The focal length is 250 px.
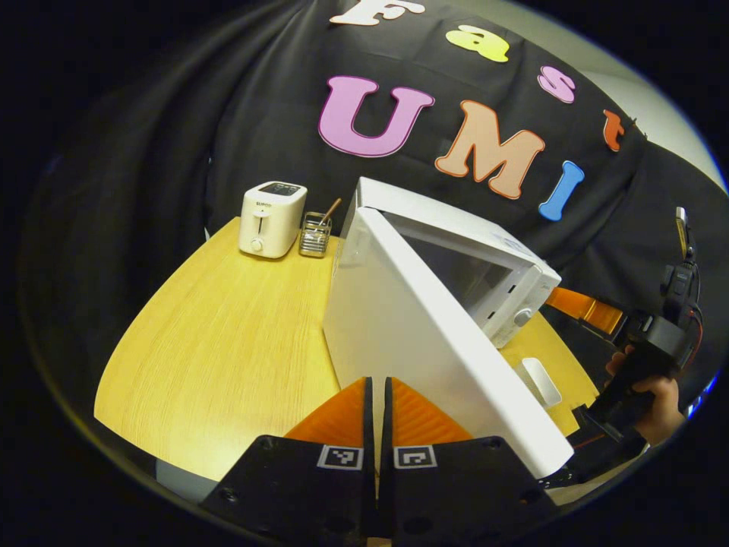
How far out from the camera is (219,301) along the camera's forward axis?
38.8 cm

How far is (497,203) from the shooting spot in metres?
0.715

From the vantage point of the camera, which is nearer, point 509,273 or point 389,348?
point 389,348

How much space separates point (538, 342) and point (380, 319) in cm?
63.9

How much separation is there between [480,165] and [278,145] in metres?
0.635

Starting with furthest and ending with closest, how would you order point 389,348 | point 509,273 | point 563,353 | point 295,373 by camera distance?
1. point 563,353
2. point 509,273
3. point 295,373
4. point 389,348

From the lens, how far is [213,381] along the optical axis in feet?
0.836

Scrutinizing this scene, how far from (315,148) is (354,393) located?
2.429 ft

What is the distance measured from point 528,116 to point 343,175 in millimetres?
704

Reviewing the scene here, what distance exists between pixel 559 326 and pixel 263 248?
1.274 m

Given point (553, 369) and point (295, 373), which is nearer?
point (295, 373)

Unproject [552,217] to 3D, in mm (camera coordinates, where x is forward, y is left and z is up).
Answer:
(712, -723, 254)

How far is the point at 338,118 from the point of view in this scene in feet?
1.906

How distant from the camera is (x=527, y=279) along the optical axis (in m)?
0.365

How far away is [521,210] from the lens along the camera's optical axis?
0.718 metres

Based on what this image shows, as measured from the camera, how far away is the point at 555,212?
2.295 feet

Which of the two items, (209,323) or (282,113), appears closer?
(209,323)

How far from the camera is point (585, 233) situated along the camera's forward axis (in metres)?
0.720

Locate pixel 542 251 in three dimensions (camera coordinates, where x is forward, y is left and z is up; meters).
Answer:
(0.765, -0.696, 0.102)

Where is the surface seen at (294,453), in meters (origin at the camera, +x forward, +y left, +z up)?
(0.062, 0.027, -0.074)

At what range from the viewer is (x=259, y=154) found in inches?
24.64

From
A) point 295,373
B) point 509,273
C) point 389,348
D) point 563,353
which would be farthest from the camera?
point 563,353

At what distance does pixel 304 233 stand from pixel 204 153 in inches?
18.78
